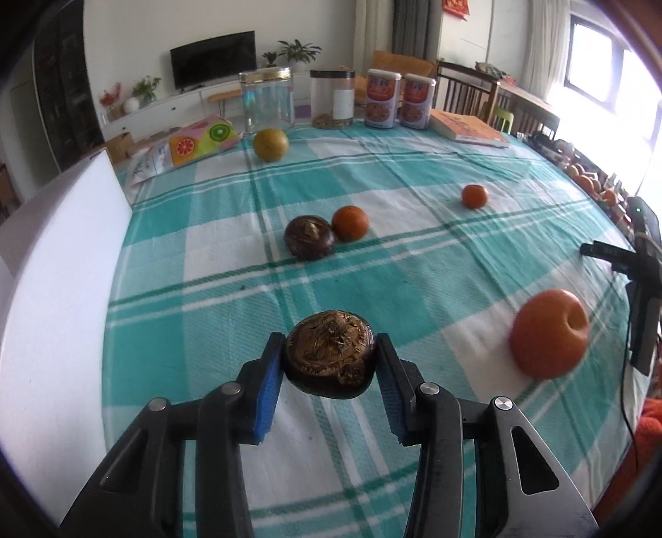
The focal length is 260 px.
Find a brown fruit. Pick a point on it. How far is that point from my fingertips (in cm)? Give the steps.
Where the fingertips would meet: at (327, 340), depth ≈ 13.1 cm
Brown fruit: at (330, 356), depth ≈ 9.7 cm
Ahead = object depth − fingertip depth = 9.7 − 13.1 = -3.4 cm
Right of the fingertips ≈ 0.1 cm
Down from the fingertips ≈ -0.3 cm
Distance = √(ahead² + right² + down²) = √((-3.4)² + 0.1² + (-0.3)²) = 3.4 cm
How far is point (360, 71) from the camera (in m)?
2.016
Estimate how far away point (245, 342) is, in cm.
16.0
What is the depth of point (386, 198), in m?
0.270
